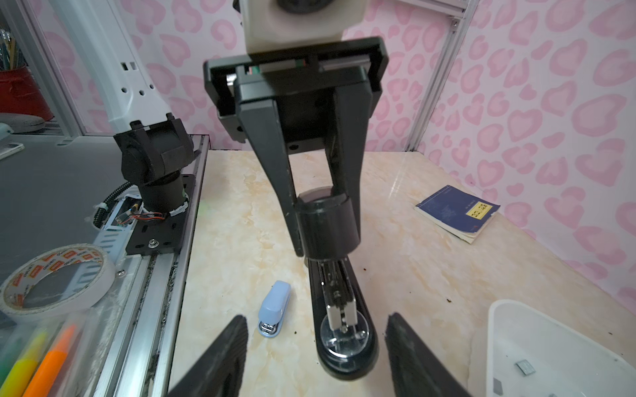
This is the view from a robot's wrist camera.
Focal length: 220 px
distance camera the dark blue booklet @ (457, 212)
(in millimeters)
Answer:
514 millimeters
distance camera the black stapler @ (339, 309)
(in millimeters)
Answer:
113 millimeters
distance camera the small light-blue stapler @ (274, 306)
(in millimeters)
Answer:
259 millimeters
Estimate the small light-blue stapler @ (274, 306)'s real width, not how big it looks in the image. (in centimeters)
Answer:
3 centimeters
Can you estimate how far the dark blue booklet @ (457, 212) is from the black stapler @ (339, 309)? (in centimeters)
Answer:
51 centimeters
